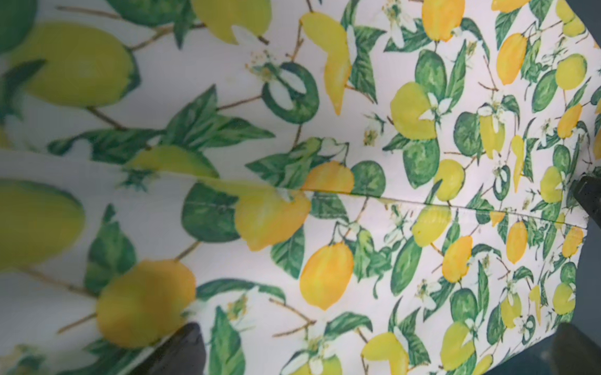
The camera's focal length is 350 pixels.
Could you tell me how far apart pixel (452, 353) and pixel (131, 97) really are? Use centimetres.
Answer:
18.8 centimeters
What is the distance between pixel (402, 248) and pixel (582, 294), measured point to point? Use centimetres.
Answer:
26.5 centimeters
How far from the camera would you say pixel (188, 373) is? Use centimetres.
Answer:
10.2 centimeters
How far from the camera would you say pixel (582, 294) is? Use centimetres.
Answer:
28.9 centimeters
Tell me the distance from the viewpoint to pixel (151, 36). Use centimetres.
Answer:
9.1 centimeters
